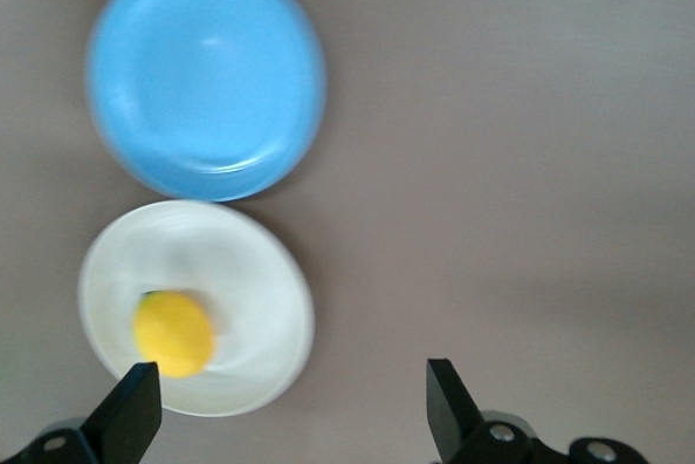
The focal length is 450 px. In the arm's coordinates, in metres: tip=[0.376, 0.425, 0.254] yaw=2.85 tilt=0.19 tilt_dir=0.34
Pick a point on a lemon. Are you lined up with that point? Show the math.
Lemon: at (173, 333)
Going straight down, the gripper lands at: (351, 205)
Offset right in the picture ≈ -0.152 m
Offset up in the picture ≈ -0.104 m
Picture right, in the arm's axes = (cos(yaw), sin(yaw)) = (cos(2.85), sin(2.85)) = (-0.958, 0.287)
Picture up, in the arm's axes = (-sin(yaw), cos(yaw)) = (-0.287, -0.958)
Move = offset right × picture right + offset up × picture up = -0.152 × (-0.958, 0.287) + (-0.104) × (-0.287, -0.958) = (0.175, 0.056) m
Target = tip + move = (0.376, 0.425) + (0.175, 0.056) = (0.551, 0.481) m
Distance to move = √(0.175² + 0.056²) = 0.184 m
Lined up (within 0.02 m)? 0.184 ≥ 0.02, so no
